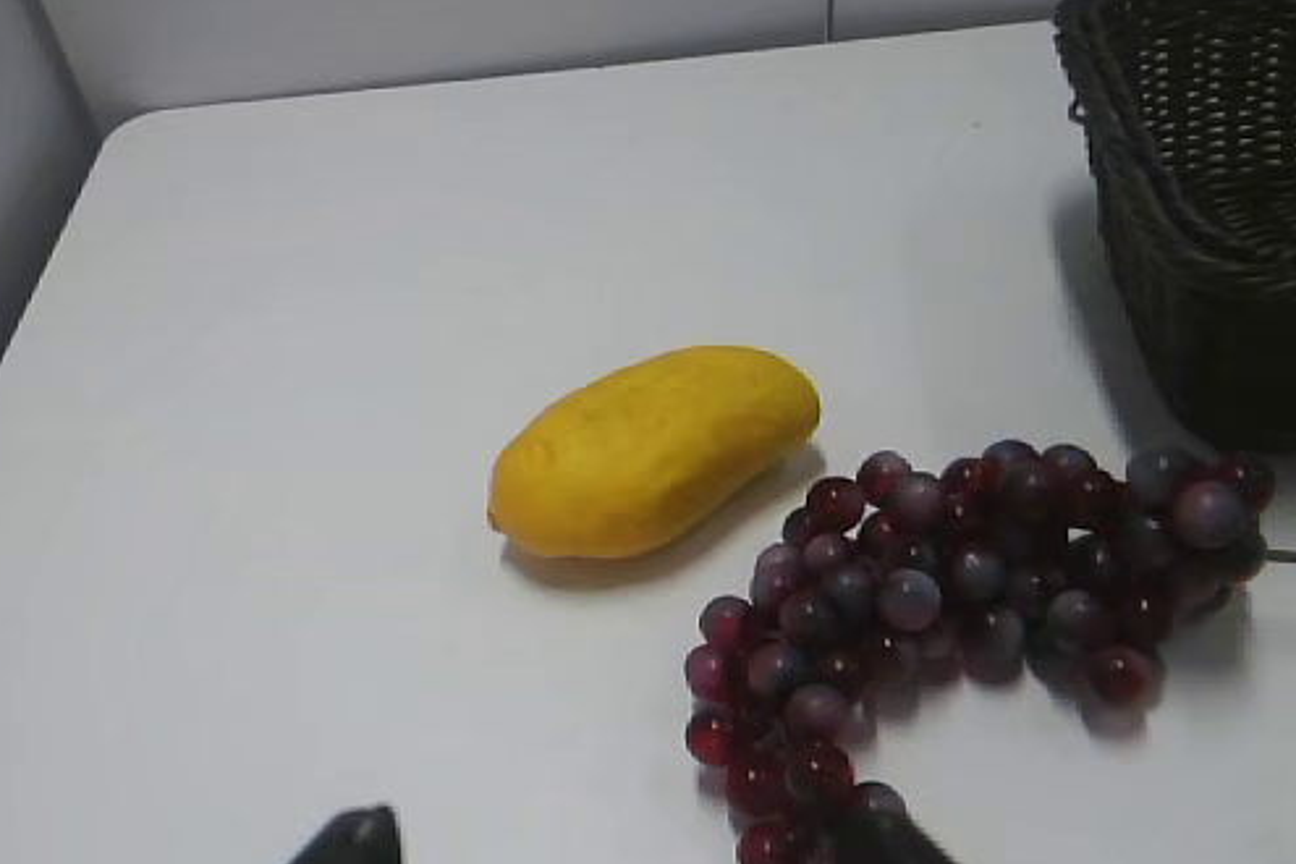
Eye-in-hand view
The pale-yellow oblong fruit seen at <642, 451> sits 449mm from the camera.
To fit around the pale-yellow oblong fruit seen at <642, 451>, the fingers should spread 62mm.
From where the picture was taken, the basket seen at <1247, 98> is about 539mm away.
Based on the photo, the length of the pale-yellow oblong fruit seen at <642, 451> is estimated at 127mm.
